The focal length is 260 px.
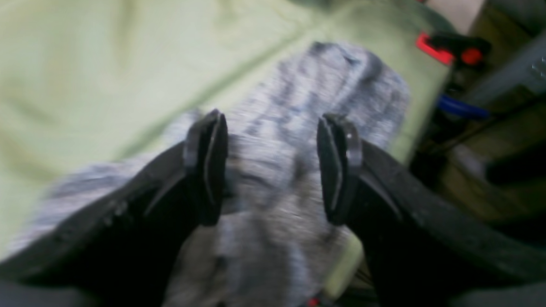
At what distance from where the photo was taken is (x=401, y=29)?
37.1cm

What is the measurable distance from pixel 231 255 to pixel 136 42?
0.226m

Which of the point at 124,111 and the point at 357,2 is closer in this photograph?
the point at 124,111

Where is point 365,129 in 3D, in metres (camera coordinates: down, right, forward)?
(-0.025, 0.098, 0.273)

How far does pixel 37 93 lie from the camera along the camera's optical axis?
0.709 feet

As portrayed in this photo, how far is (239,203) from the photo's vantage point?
0.676 feet

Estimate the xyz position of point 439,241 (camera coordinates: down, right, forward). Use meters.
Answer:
(0.018, 0.035, 0.053)

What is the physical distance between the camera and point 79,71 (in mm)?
232

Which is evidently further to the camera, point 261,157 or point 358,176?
point 261,157

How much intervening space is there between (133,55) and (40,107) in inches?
3.53

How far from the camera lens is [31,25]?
0.240 meters

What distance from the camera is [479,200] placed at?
1153mm

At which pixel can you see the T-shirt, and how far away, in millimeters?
[298, 119], 249 millimeters

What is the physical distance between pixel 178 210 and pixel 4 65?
262 mm

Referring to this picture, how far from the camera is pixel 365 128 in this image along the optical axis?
27.4 centimetres

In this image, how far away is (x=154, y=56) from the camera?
0.837ft

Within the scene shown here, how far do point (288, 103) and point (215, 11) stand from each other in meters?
0.148

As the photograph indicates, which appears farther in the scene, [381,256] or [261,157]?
[261,157]
